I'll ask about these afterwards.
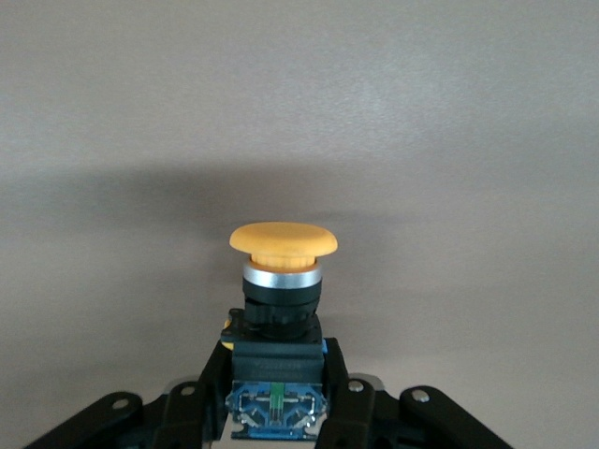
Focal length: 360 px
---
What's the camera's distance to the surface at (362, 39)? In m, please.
About 0.157m
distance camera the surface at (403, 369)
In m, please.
About 0.190m
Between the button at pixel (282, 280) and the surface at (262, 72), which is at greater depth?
The surface at (262, 72)
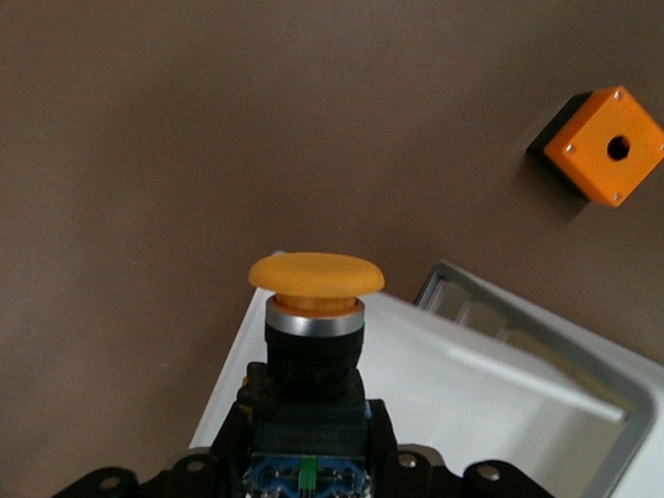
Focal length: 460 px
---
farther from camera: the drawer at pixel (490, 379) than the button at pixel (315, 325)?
Yes
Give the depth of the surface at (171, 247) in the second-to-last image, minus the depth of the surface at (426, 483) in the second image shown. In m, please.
0.064m
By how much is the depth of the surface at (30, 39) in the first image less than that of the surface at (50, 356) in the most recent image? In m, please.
0.301m
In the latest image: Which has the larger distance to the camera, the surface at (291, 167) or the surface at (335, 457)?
The surface at (291, 167)
